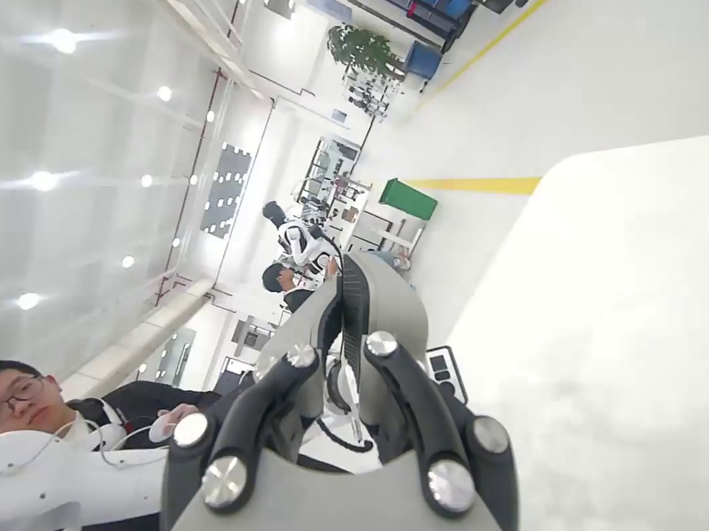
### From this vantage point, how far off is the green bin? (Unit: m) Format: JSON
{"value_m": 2.64}

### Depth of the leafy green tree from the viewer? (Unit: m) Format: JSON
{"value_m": 4.67}

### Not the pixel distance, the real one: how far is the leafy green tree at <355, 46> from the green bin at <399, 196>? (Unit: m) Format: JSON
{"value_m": 3.53}

